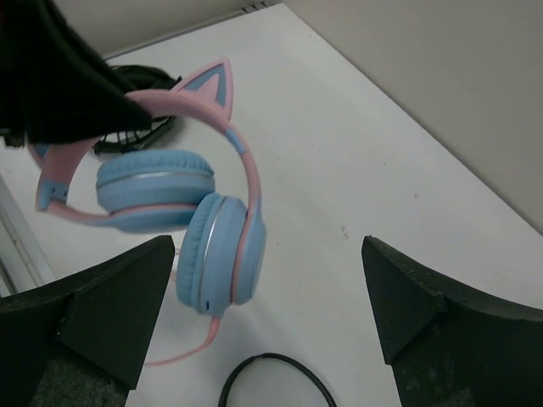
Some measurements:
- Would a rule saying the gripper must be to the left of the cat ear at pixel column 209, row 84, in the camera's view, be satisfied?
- No.
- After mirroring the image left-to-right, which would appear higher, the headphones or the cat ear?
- The cat ear.
